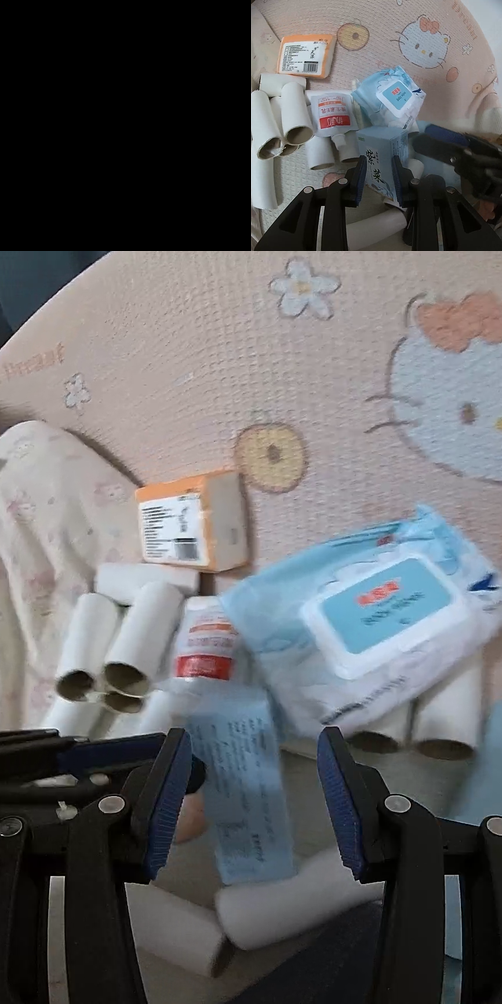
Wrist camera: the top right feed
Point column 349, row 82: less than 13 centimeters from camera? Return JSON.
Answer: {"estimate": false}
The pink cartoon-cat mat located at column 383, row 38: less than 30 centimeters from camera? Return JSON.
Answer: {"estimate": true}
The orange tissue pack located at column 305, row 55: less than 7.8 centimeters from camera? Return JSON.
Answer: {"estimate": false}
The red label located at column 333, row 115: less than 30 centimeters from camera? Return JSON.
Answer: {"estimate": true}
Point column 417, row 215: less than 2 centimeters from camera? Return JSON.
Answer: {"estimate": false}
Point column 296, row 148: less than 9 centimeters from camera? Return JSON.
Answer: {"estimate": false}
